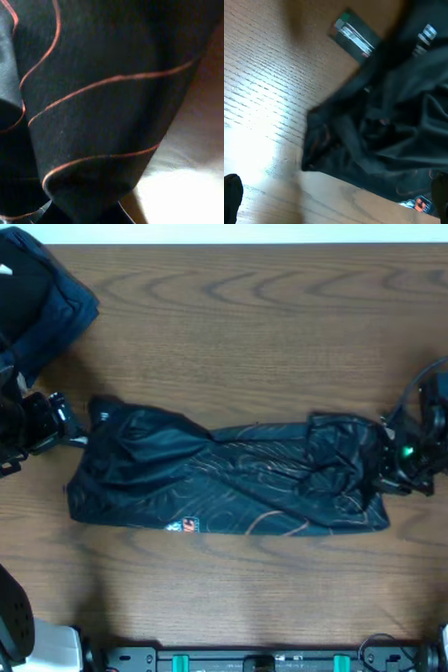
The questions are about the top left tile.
The point at (25, 197) nearer to the lens than the point at (88, 179)? (Y/N) N
What's the depth to the point at (192, 201) (mm)? Leave out the unit. 87
Is it the point at (89, 144) or the point at (142, 200) that's closer to the camera? point at (89, 144)
